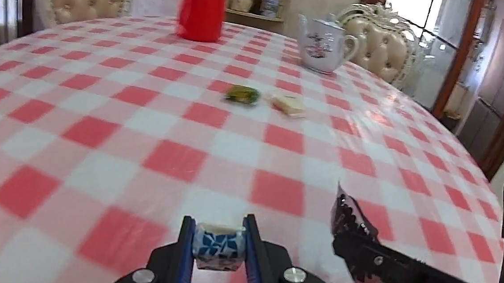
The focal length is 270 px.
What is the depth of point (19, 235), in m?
0.17
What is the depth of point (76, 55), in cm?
49.3
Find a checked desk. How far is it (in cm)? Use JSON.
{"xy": [88, 131], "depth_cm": 29.0}
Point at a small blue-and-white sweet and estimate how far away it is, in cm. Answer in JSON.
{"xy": [216, 249], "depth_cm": 10.7}
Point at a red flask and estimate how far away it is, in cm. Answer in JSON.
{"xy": [202, 0], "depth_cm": 64.3}
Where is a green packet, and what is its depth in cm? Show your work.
Position in the image: (243, 95)
Opposite edges: (227, 91), (258, 99)
Size in pixels = √((258 - 227)² + (99 - 91)²) = 32 px
True size ≈ 5.0 cm
Depth = focal length × true size / size in pixels = 270 × 5.0 / 32 = 42.2 cm
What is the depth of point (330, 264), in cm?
20.6
